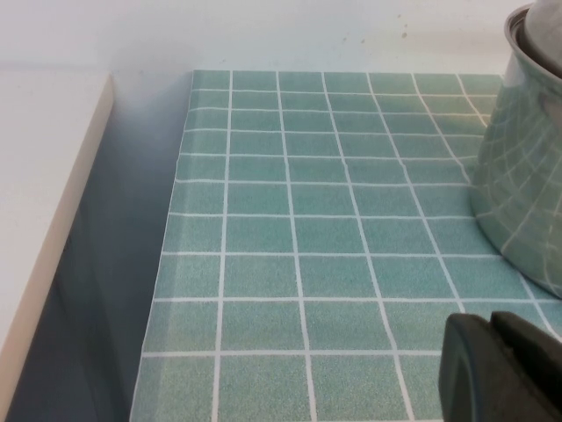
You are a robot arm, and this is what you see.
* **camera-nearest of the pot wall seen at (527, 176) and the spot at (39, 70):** the pot wall seen at (527, 176)
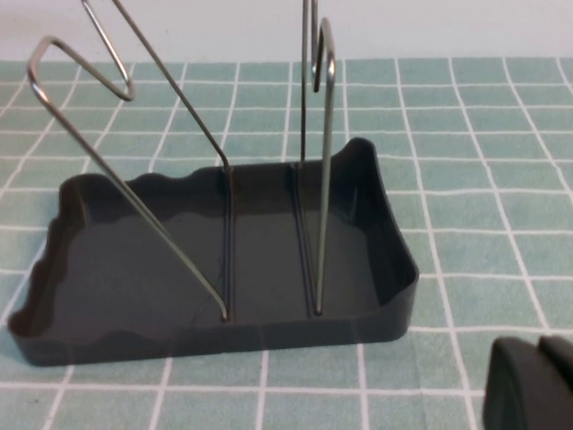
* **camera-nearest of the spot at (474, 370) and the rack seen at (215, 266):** the spot at (474, 370)
